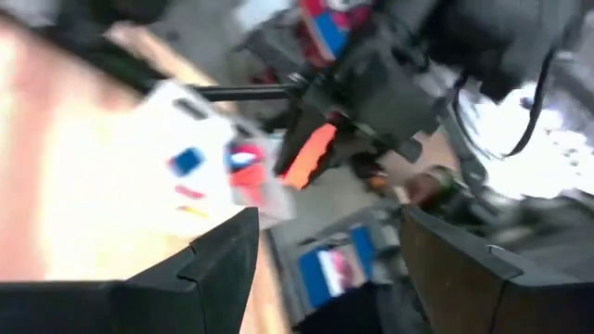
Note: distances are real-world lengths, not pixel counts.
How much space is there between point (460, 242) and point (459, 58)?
19.8 cm

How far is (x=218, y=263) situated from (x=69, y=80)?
16.92 inches

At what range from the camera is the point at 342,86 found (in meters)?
0.239

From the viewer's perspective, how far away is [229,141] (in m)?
0.598

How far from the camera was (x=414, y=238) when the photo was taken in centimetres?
9.2

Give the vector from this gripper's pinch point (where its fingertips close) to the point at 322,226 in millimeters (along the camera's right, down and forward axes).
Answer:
(224, 565, 2992)

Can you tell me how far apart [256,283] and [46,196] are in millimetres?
317

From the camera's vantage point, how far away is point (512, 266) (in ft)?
0.204

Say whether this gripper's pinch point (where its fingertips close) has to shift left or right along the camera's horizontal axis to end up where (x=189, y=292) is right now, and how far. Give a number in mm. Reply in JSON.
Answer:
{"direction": "left", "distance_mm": 31}

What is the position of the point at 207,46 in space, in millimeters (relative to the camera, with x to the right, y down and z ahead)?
(-932, -1244, 3016)

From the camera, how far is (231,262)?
0.250 ft

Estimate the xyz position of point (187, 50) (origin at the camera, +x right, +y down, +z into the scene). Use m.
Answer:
(-0.982, -1.042, 2.602)

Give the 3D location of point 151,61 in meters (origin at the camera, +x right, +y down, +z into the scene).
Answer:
(-0.250, -0.183, 0.503)

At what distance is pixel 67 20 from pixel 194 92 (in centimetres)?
18.3

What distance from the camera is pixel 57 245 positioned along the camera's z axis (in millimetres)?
273

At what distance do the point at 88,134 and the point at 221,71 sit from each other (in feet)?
9.457

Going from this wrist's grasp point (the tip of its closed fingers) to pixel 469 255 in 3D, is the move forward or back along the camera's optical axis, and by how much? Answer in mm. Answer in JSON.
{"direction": "back", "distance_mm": 42}

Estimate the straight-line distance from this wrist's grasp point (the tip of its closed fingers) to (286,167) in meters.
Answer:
0.169

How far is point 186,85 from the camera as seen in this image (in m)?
0.502

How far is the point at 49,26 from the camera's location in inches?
14.35

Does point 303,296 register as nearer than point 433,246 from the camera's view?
No

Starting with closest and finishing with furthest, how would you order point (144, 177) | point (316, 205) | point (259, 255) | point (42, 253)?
point (42, 253), point (144, 177), point (259, 255), point (316, 205)

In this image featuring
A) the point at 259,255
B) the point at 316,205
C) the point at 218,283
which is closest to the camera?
the point at 218,283

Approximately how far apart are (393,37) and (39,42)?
0.416 metres

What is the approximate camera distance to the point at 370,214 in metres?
2.525

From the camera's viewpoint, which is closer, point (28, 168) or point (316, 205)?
point (28, 168)

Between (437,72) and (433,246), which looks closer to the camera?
(433,246)
